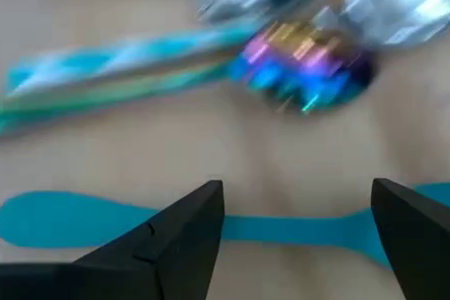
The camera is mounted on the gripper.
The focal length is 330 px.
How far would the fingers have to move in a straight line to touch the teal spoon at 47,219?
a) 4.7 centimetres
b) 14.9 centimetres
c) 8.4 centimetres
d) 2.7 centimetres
c)
